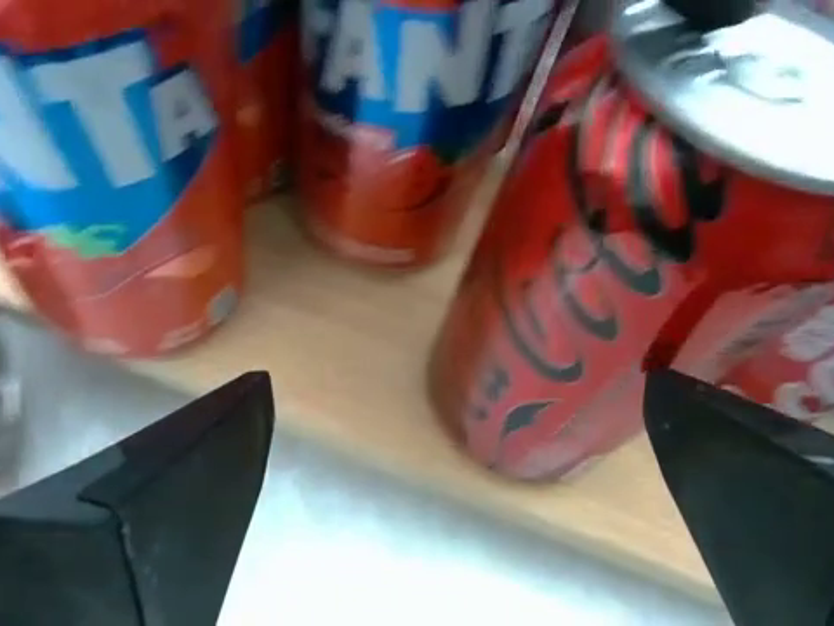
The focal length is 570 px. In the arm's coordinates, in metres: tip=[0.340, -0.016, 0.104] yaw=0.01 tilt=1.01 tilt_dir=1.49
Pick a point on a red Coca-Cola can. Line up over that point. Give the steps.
Red Coca-Cola can: at (556, 332)
Where the gripper would land: (386, 560)
Gap right in the picture ≈ 0.022 m
Gap up in the picture ≈ 0.020 m
Picture right, in the arm's axes = (cos(yaw), sin(yaw)) = (cos(0.01), sin(0.01)) = (1.000, 0.010)
Picture up, in the arm's axes = (-sin(yaw), cos(yaw)) = (-0.010, 1.000)
Move = gap right · picture right + gap up · picture up = 0.022 · (1.000, 0.010) + 0.020 · (-0.010, 1.000) = (0.022, 0.020) m
Goal = tip + move = (0.340, -0.016) + (0.022, 0.020) = (0.362, 0.004) m
Length of the move = √(0.022² + 0.020²) = 0.030 m
Lined up already (within 0.02 m)? 0.030 ≥ 0.02, so no
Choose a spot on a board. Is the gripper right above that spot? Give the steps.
Board: at (357, 392)
Where the gripper would land: (386, 560)
Gap right in the picture ≈ -0.016 m
Gap up in the picture ≈ 0.042 m
Picture right, in the arm's axes = (cos(yaw), sin(yaw)) = (cos(0.01), sin(0.01)) = (1.000, 0.010)
Picture up, in the arm's axes = (-sin(yaw), cos(yaw)) = (-0.010, 1.000)
Move = gap right · picture right + gap up · picture up = -0.016 · (1.000, 0.010) + 0.042 · (-0.010, 1.000) = (-0.016, 0.042) m
Goal = tip + move = (0.340, -0.016) + (-0.016, 0.042) = (0.324, 0.026) m
Length of the move = √((-0.016)² + 0.042²) = 0.045 m
Lined up (within 0.02 m)? 0.045 ≥ 0.02, so no
